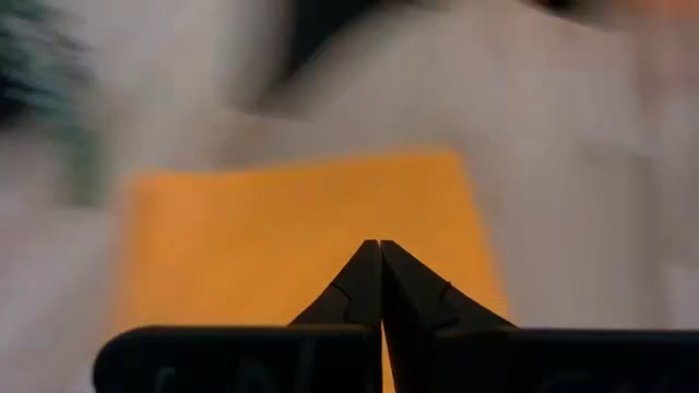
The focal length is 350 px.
[request] The spot at pixel 68,258 — depth?
[A] 10.9 centimeters
[B] 6.1 centimeters
[C] 19.5 centimeters
[reply] C
[request] The spot at pixel 462,66 — depth?
[A] 14.2 centimeters
[B] 26.9 centimeters
[reply] B
[request] The spot at pixel 652,309 — depth?
[A] 18.7 centimeters
[B] 5.1 centimeters
[C] 9.7 centimeters
[D] 35.9 centimeters
[reply] A
[request] The spot at pixel 306,370 — depth?
[A] 0.8 centimeters
[B] 1.6 centimeters
[C] 3.5 centimeters
[D] 7.7 centimeters
[reply] C
